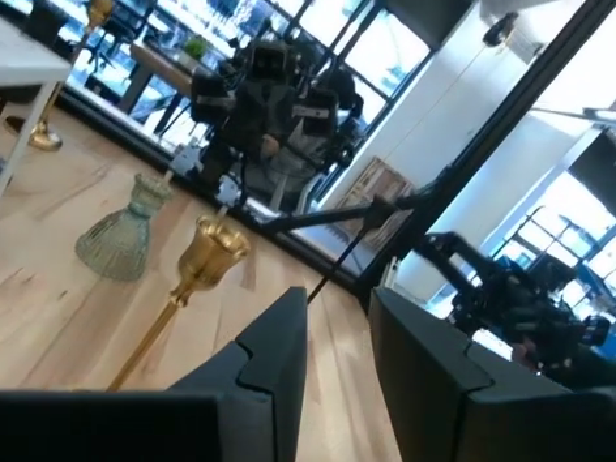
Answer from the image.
* **point (x=189, y=257) distance from lens:** 218 mm.
* **point (x=445, y=127) distance from lens:** 3964 mm.
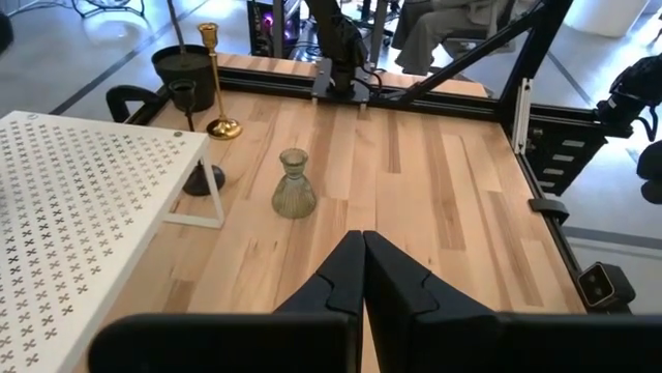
* **point (x=614, y=182) distance from lens:** 2216 mm.
* **point (x=337, y=156) distance from lens:** 652 mm.
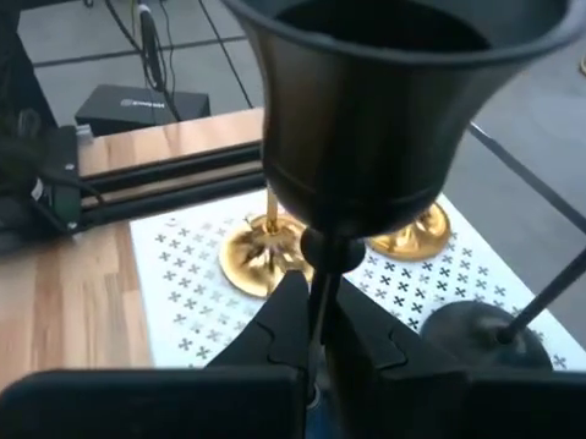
* **point (x=173, y=173) distance from lens:** 515 mm.
* **point (x=297, y=330) distance from lens:** 70 mm.
